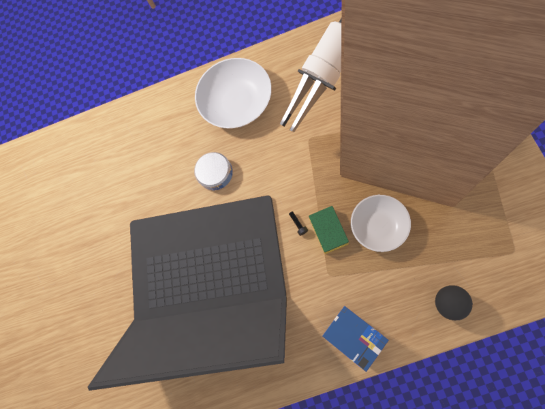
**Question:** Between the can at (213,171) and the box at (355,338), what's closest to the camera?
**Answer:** box

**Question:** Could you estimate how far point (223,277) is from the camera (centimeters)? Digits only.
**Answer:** 88.3

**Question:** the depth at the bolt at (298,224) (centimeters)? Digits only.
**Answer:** 88.4

